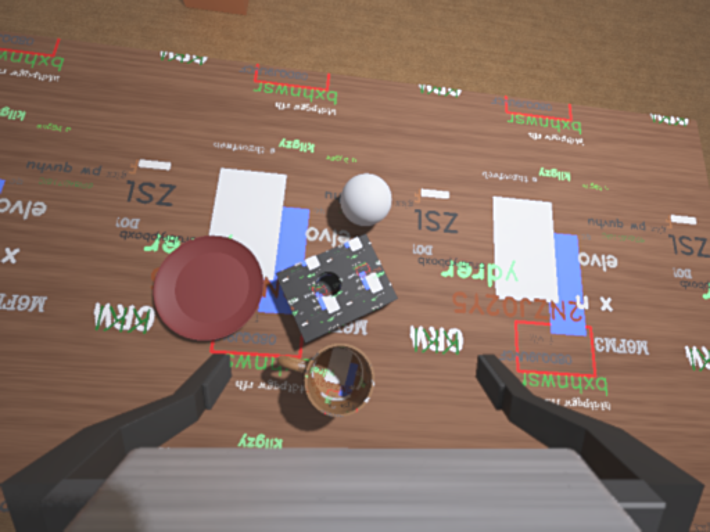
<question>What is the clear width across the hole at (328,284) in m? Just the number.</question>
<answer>0.033</answer>
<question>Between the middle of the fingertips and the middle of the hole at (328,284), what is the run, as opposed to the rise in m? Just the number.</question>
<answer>0.074</answer>
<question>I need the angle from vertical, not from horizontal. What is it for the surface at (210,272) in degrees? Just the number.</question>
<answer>90</answer>
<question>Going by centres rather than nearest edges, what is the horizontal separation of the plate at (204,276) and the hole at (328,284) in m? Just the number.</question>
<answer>0.147</answer>
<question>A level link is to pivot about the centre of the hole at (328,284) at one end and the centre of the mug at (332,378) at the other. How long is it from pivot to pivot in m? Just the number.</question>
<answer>0.107</answer>
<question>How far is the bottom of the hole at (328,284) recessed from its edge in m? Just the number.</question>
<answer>0.028</answer>
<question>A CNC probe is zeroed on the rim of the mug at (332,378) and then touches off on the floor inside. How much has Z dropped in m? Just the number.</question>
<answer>0.066</answer>
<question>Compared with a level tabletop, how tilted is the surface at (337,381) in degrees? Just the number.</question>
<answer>0</answer>
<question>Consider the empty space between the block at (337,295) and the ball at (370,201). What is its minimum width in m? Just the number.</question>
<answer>0.012</answer>
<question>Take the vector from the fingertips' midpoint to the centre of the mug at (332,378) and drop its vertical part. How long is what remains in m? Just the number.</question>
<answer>0.033</answer>
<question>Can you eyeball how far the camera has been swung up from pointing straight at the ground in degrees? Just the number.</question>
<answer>13</answer>
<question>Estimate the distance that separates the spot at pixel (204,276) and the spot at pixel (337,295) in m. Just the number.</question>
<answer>0.174</answer>
